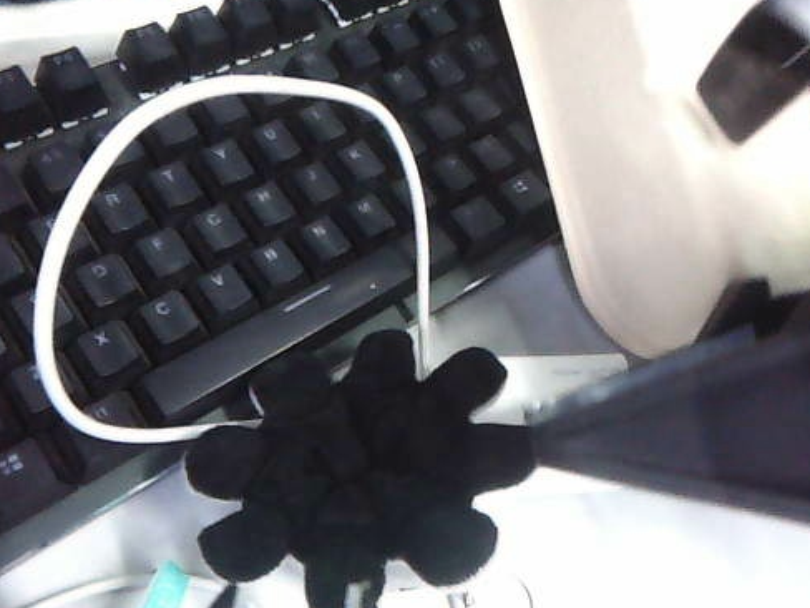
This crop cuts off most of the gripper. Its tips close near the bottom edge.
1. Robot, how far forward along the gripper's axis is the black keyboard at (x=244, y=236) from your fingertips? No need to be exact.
152 millimetres.
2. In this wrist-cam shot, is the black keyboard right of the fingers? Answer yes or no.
No.
